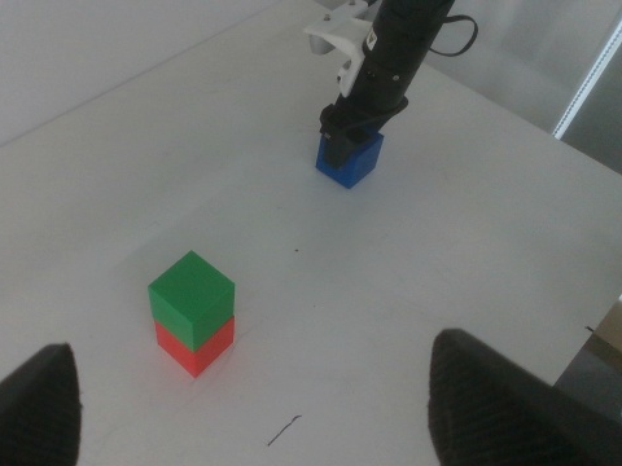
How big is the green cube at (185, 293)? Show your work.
Actual size ≈ 6.7 cm
Endpoints: (164, 272), (219, 327)
Apparent size = √((219 - 164)² + (327 - 272)²) = 78 px
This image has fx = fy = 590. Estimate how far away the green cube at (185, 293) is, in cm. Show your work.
Distance from the camera = focal length · actual size / apparent size = 590 · 6.7 / 78 = 50.7 cm
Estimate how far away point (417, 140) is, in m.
0.727
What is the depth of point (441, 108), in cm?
76.5
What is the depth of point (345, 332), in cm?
56.5
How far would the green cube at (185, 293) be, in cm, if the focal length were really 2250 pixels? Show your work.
Distance from the camera = focal length · actual size / apparent size = 2250 · 6.7 / 78 = 193.3 cm
